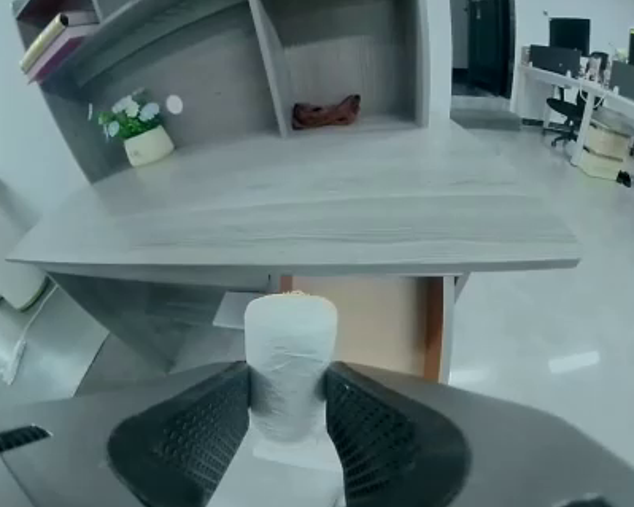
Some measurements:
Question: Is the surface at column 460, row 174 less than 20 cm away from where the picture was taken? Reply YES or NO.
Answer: NO

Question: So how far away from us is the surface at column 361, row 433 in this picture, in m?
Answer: Approximately 0.081 m

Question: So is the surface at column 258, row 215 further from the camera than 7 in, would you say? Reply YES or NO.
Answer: YES

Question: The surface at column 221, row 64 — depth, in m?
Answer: Approximately 0.407 m

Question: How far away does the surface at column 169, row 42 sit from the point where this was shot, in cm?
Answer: Approximately 36.2 cm

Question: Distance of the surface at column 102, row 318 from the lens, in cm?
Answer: Approximately 53.0 cm

